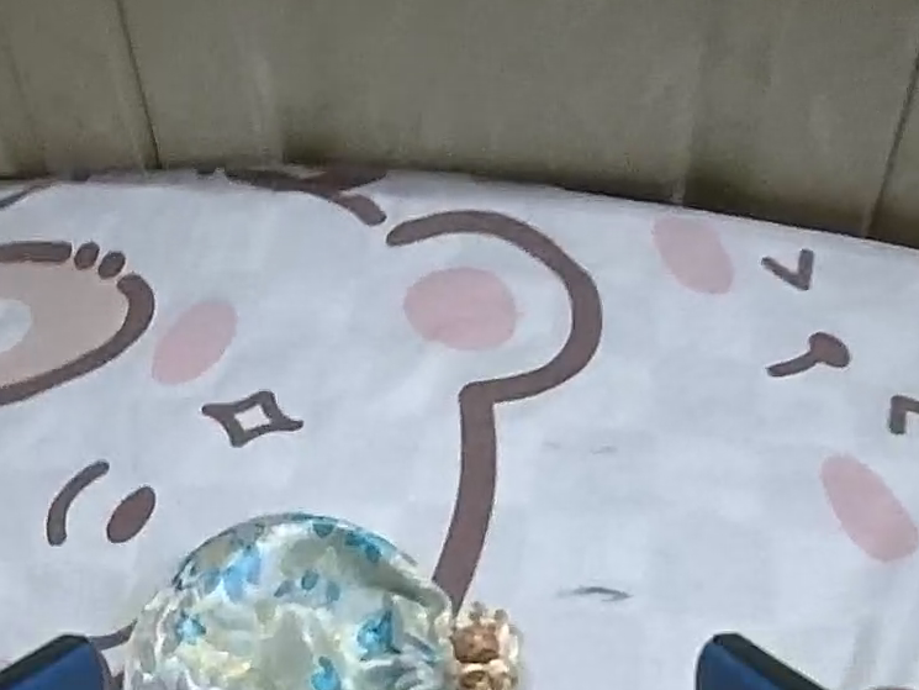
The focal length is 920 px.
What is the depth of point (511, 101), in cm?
37.4
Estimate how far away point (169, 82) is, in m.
0.40
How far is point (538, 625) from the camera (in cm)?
26.0
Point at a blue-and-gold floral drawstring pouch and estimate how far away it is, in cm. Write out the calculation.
Pixel: (301, 665)
Edges: (128, 663), (519, 657)
Span in the image = √((519 − 128)² + (663 − 657)²) = 391 px
Real span ≈ 10.2 cm
Distance = focal length × real span ÷ span in the image = 920 × 10.2 ÷ 391 = 24.0 cm
